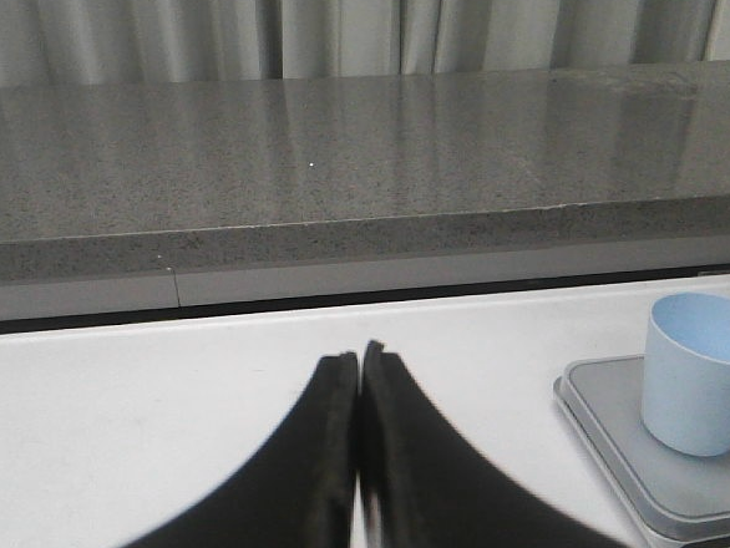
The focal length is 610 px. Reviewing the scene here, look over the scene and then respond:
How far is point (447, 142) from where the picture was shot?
0.760 m

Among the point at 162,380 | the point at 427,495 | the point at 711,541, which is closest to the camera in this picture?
the point at 427,495

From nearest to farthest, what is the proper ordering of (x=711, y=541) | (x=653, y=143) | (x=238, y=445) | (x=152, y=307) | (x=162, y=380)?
(x=711, y=541) → (x=238, y=445) → (x=162, y=380) → (x=152, y=307) → (x=653, y=143)

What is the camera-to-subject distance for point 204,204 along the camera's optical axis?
1.966 ft

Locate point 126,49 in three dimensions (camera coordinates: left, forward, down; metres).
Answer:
(0.414, 1.051, -0.390)

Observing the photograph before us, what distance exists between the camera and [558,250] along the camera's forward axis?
62.7 centimetres

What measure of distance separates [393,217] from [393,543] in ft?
1.676

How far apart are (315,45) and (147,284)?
26.18 inches

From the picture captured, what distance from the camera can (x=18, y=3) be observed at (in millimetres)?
977

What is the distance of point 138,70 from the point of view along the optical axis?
3.528 ft

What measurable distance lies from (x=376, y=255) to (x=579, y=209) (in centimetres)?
20.2

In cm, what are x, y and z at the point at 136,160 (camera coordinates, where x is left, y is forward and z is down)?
(26.9, 71.6, -13.4)

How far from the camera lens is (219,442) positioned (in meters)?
0.457

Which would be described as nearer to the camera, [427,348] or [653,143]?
[427,348]

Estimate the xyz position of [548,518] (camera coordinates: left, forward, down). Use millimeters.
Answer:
(-20, 67, 26)

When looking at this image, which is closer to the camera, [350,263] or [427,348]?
[427,348]

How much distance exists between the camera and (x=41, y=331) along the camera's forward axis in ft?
1.906

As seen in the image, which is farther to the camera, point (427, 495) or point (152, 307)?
point (152, 307)

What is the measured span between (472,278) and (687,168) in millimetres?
271

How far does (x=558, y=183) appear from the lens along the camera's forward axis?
63.8cm

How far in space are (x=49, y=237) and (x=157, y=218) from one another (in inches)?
3.64

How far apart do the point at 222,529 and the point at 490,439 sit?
1.370 ft

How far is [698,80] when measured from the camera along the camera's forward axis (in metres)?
1.031
